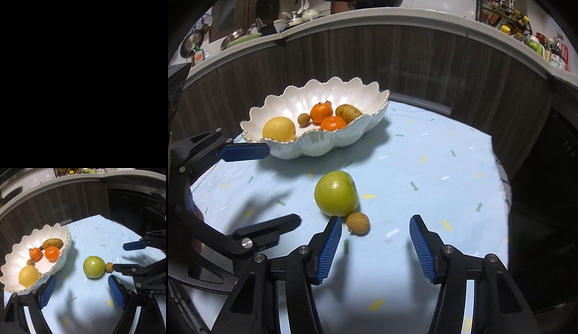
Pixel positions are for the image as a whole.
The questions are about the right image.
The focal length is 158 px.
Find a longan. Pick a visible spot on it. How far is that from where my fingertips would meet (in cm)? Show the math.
Where the fingertips would meet: at (376, 220), depth ~ 12.9 cm
Longan: at (357, 223), depth ~ 14.7 cm
Forward = object depth - fingertip depth = 14.7 - 12.9 = 1.8 cm
Right of the fingertips ~ -1.8 cm
Down from the fingertips ~ 0.8 cm
Total distance = sqrt(forward**2 + right**2 + down**2) = sqrt(1.8**2 + (-1.8)**2 + 0.8**2) = 2.7 cm
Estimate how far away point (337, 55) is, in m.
0.555
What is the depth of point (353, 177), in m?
0.210
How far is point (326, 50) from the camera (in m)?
0.549
